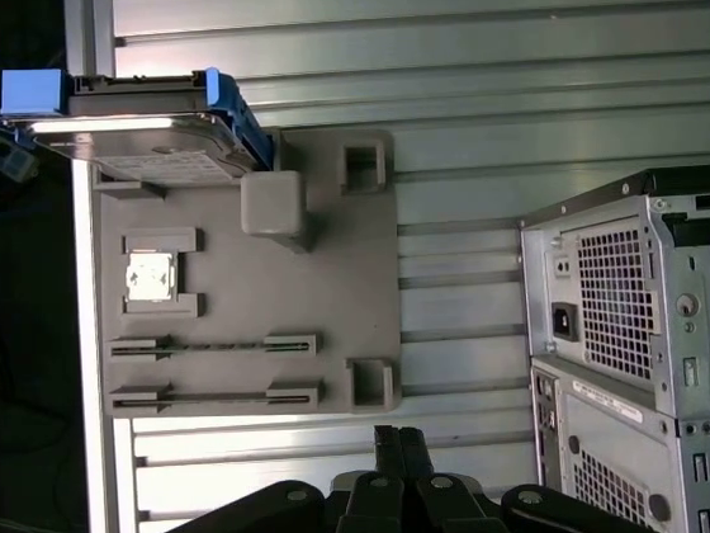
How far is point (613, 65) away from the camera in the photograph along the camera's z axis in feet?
1.236

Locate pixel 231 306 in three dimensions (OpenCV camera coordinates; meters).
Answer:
(-0.091, 0.029, 0.368)

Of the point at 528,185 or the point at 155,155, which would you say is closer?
the point at 155,155

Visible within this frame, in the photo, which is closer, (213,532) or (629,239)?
(213,532)

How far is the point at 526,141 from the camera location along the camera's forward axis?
0.376 metres

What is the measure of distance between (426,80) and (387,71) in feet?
0.100

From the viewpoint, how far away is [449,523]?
0.094 metres

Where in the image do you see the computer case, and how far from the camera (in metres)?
(610, 317), 0.275 metres

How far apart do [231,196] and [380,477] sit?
0.950ft

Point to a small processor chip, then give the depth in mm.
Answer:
(152, 274), 356 mm

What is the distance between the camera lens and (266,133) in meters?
0.332

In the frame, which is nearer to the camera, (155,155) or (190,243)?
(155,155)

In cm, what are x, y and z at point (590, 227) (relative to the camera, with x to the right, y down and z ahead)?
(13.7, -2.3, 29.0)

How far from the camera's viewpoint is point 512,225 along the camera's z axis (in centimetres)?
37.5

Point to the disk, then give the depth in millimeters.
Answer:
(142,132), 233 millimeters

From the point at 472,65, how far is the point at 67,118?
0.281m

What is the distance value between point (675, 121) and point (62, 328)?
4.203 feet

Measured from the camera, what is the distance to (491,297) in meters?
0.374

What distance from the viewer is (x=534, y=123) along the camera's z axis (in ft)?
1.235

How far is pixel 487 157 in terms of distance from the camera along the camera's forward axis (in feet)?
1.234
